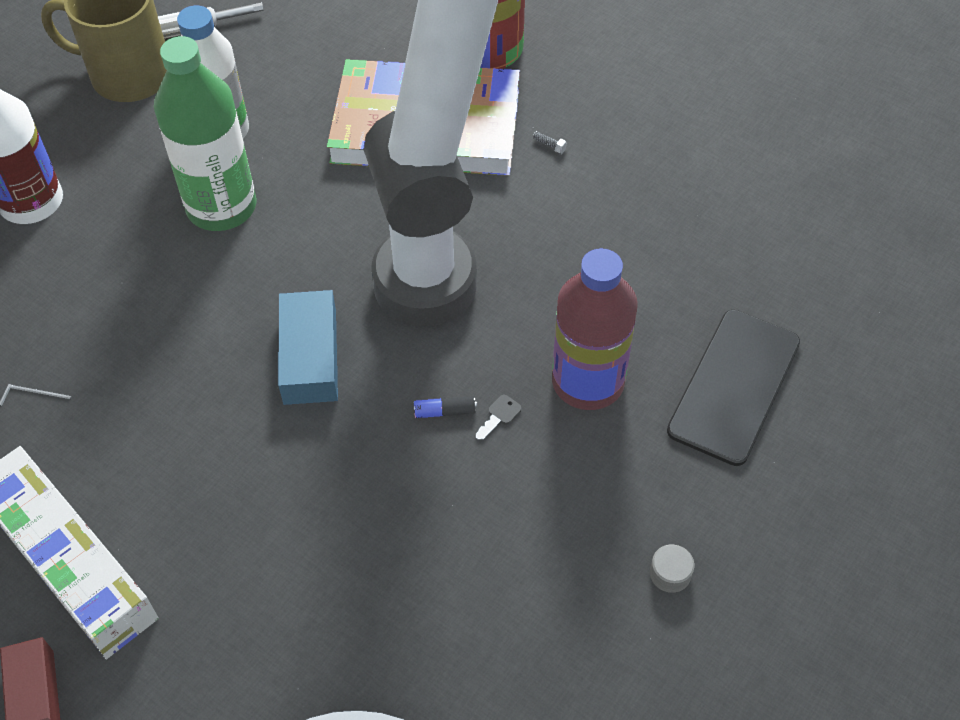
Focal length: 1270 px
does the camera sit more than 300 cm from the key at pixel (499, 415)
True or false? False.
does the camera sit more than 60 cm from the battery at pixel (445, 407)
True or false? True.
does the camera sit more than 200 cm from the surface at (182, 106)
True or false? False.
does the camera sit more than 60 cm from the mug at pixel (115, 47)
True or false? True.
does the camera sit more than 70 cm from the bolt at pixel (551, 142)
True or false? True.
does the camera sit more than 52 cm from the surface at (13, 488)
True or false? True.
